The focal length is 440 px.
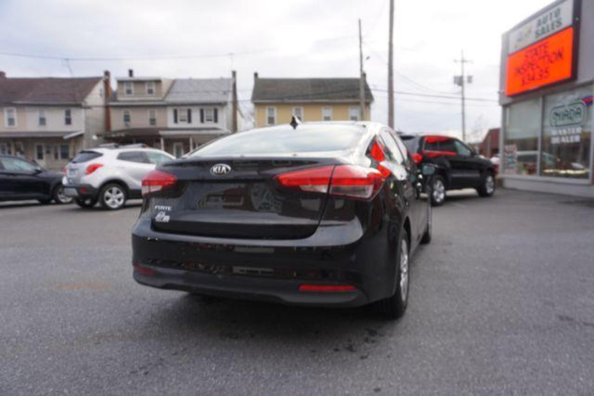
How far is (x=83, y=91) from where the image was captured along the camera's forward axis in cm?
3762

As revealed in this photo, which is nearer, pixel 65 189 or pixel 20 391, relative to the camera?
pixel 20 391

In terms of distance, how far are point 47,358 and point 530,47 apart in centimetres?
1516

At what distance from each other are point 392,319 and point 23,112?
134ft

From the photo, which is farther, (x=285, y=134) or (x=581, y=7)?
(x=581, y=7)

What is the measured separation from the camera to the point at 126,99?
38.8 metres

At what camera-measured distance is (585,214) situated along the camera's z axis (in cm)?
876

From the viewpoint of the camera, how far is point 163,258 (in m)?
3.03

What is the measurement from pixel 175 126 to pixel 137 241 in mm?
36642

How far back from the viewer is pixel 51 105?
36.3m

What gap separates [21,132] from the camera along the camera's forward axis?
3584 cm

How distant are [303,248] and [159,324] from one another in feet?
4.66

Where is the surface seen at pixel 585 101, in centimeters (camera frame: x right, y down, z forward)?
(764, -255, 1167)

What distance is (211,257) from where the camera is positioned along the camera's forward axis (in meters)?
2.85

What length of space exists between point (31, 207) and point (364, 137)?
38.1 feet

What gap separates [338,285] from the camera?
268 centimetres

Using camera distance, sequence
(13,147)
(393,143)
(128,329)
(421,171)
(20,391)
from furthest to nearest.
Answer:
(13,147) → (421,171) → (393,143) → (128,329) → (20,391)

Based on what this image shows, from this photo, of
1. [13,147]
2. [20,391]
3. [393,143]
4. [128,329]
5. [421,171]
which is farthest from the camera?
[13,147]

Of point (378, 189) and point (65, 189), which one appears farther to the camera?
point (65, 189)

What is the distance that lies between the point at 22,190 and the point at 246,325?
11417mm

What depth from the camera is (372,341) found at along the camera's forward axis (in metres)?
3.00

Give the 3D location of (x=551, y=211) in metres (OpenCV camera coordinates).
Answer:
(5.41, 0.28, 9.36)

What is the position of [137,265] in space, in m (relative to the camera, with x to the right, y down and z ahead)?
(-1.16, 0.49, 3.20)
